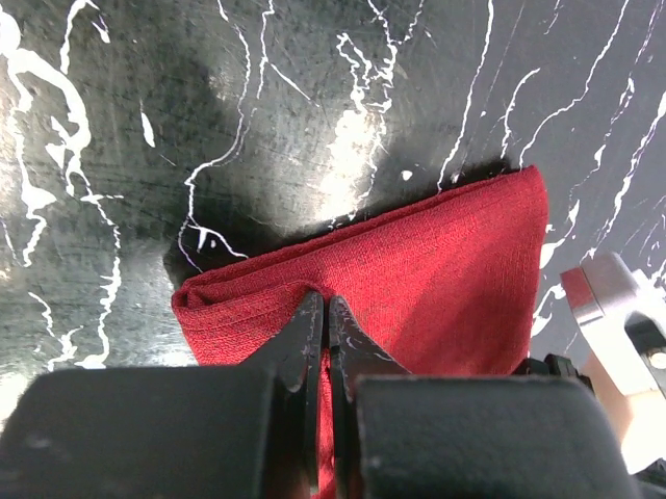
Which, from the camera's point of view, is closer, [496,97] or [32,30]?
[32,30]

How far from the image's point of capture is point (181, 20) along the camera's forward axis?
0.118 meters

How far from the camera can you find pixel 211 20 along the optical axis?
12.1cm

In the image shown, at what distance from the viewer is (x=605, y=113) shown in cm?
20.7

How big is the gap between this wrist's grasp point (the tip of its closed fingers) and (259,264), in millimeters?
33

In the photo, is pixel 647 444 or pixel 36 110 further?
pixel 647 444

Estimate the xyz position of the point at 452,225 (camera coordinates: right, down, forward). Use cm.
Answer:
(5.3, -1.3, 18.2)

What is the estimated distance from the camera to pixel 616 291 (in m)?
0.142

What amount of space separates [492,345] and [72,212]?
0.723 ft

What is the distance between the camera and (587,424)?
0.106 feet

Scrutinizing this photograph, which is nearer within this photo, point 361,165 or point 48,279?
point 48,279

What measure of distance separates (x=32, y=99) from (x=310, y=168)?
0.288 ft

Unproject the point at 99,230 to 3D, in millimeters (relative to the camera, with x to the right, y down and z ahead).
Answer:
(-79, -8, 136)

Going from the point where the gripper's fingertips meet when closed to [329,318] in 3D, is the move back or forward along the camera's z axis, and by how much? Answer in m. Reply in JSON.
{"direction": "back", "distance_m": 0.026}

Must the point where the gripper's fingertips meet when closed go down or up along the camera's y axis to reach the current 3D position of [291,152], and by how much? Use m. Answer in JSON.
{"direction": "up", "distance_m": 0.057}

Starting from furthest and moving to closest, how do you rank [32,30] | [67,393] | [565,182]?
[565,182] → [32,30] → [67,393]

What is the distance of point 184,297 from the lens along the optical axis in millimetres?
149

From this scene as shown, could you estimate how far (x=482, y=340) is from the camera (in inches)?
9.30

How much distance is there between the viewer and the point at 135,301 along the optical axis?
0.153 m

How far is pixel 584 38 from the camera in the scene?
0.589ft

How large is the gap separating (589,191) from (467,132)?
0.105 meters

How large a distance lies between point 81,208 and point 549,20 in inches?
7.67

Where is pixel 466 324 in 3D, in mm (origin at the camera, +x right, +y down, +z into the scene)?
(74, 40, 226)

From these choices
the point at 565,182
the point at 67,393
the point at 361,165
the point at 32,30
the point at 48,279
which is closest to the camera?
the point at 67,393

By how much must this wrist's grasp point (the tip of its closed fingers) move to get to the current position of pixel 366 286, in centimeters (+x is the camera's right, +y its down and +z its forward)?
(1.6, -0.5, 2.5)

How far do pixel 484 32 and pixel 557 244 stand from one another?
13.9cm
